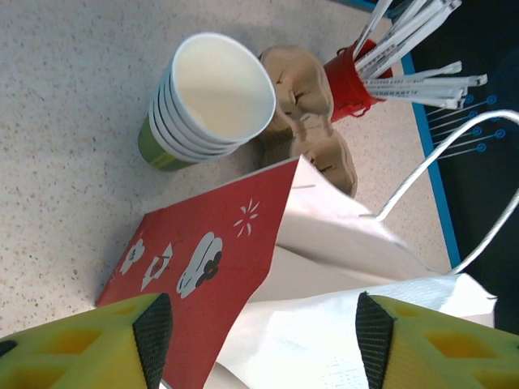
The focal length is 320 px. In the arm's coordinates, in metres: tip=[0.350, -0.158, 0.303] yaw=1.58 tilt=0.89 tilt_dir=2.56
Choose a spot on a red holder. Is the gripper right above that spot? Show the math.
Red holder: pixel (353, 100)
Spot straight below the gripper: (115, 280)
Offset right in the picture: about 0.292 m
Offset up in the picture: about 0.254 m
Picture right, in the arm's axes = (cos(yaw), sin(yaw)) = (cos(1.58), sin(1.58)) = (-0.009, 1.000)
Picture up, in the arm's axes = (-sin(yaw), cos(yaw)) = (-1.000, -0.009)
Move = offset right * picture right + offset up * picture up = 0.292 * (-0.009, 1.000) + 0.254 * (-1.000, -0.009) = (-0.257, 0.290) m
Goal = tip + move = (0.350, -0.158) + (-0.257, 0.290) = (0.093, 0.132) m
Distance to move = sqrt((-0.257)^2 + 0.290^2) = 0.387 m
Lined up (within 0.02 m)? 0.387 >= 0.02, so no
